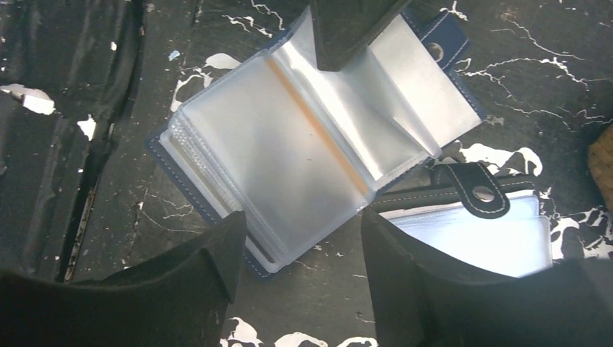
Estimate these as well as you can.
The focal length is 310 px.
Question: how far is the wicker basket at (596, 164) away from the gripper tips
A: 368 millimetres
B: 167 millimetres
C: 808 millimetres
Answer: B

